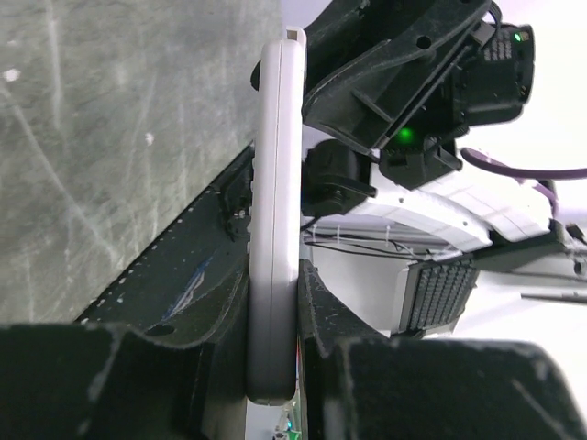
the point at 380,280 depth from viewpoint	38.6 in
excess range of the point at 216,227 relative to the point at 114,156	5.9 in
the point at 365,78 z-depth	6.8 in
